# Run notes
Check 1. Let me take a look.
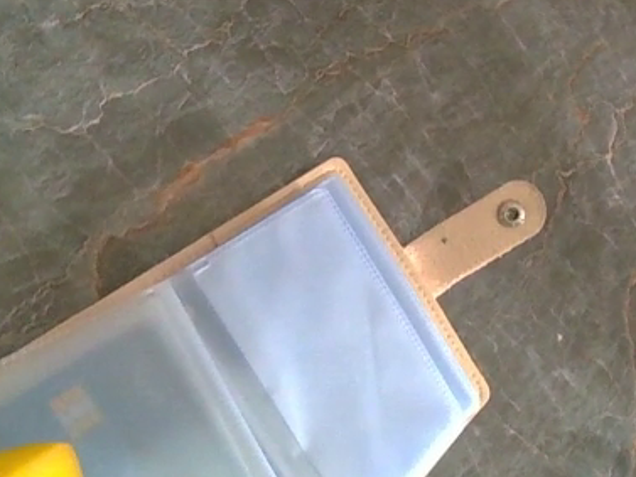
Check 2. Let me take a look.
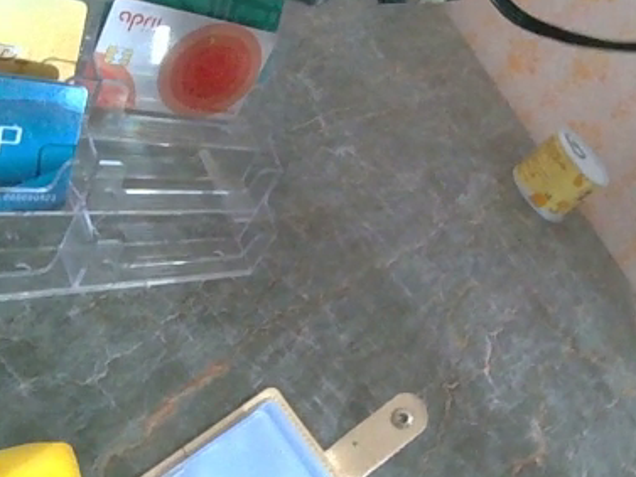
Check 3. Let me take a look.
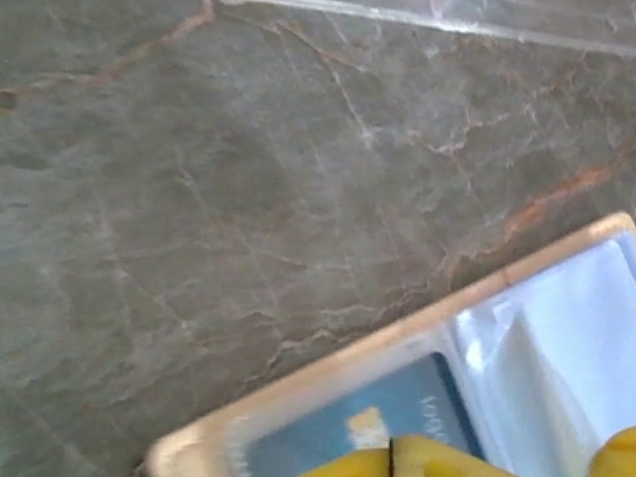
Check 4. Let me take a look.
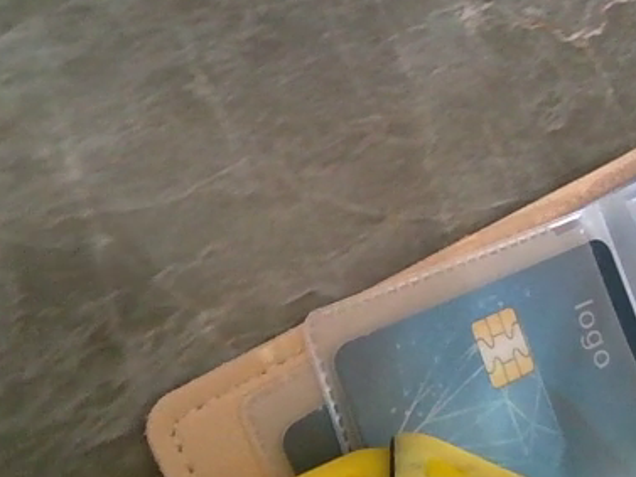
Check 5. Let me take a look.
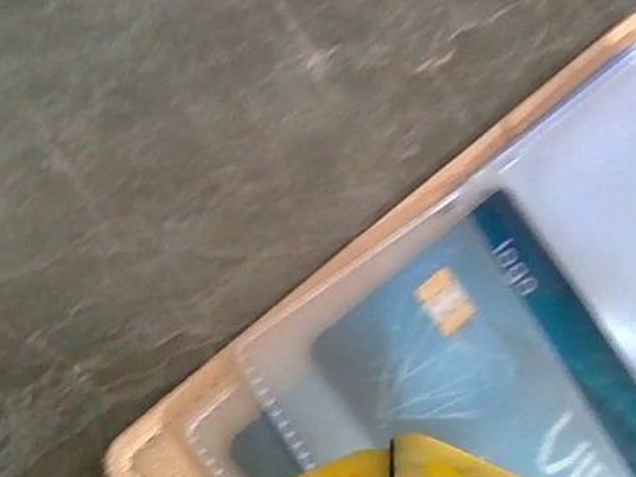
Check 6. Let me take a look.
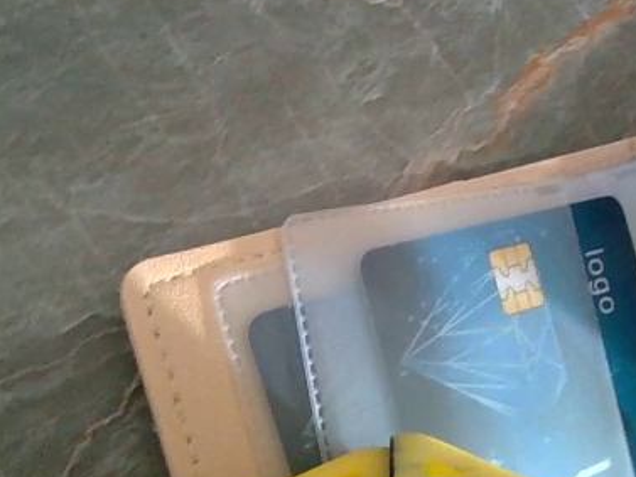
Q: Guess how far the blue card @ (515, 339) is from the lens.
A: Roughly 4.2 in
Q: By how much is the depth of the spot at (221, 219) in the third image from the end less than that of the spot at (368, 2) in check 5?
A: 1.6 in
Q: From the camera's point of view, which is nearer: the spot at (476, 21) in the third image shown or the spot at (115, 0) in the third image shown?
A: The spot at (115, 0) in the third image shown
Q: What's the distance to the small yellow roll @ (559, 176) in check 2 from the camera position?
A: Roughly 24.4 in
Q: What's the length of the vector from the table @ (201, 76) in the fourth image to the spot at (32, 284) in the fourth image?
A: Roughly 1.4 in
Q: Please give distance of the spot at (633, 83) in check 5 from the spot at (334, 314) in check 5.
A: Roughly 3.9 in
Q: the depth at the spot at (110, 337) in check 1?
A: Roughly 6.9 in
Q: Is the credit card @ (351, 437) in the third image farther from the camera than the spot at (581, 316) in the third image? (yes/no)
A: No
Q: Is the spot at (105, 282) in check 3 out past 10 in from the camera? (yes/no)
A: No
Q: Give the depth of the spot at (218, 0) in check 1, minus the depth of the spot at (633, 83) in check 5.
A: 2.9 in
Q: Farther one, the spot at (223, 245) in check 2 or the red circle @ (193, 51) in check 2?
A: The spot at (223, 245) in check 2
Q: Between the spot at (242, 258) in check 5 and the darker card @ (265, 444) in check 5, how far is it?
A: Roughly 1.3 in
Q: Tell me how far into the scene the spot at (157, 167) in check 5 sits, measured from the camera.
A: Roughly 4.6 in
